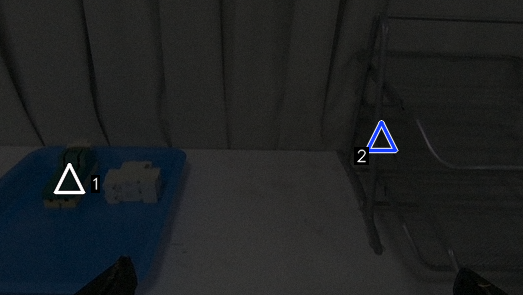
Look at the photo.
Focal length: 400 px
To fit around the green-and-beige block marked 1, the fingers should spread 54 millimetres.
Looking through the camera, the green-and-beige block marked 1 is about 586 millimetres away.
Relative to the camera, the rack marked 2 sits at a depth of 512 millimetres.
